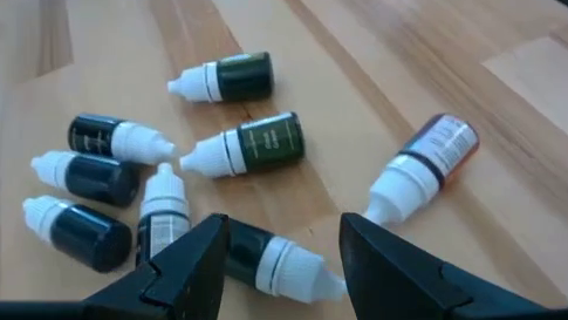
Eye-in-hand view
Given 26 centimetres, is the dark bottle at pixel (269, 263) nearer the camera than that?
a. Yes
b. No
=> a.
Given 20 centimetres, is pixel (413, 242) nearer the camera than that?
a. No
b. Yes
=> b.
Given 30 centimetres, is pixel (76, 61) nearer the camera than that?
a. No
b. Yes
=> b.
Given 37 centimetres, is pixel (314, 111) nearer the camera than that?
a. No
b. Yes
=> b.
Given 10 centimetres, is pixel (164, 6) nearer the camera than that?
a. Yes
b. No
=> b.
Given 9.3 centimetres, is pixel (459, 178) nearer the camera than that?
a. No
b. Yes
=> a.
